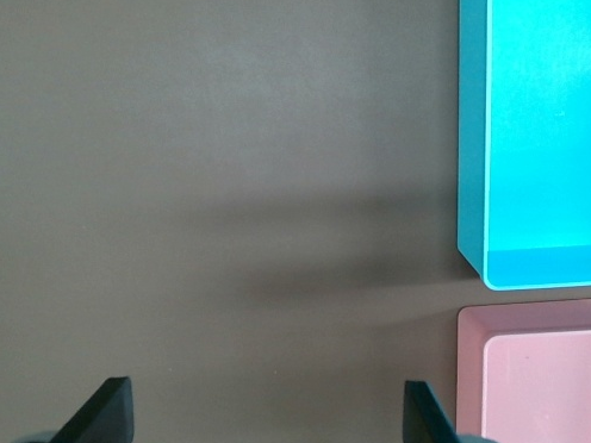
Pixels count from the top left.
Input: Estimate the distance between the camera and the spot at pixel (344,310). A rough figure will do.
Output: 0.54m
Input: How far from the camera would you say the spot at pixel (285,120) is? A rough figure will do.
Output: 0.50m
Input: Could you estimate how far the spot at pixel (142,156) is from the camera? A rough figure will do.
Output: 0.51m
Input: Find the distance between the spot at pixel (548,111) and the camera. A rough figure will do.
Output: 0.50m
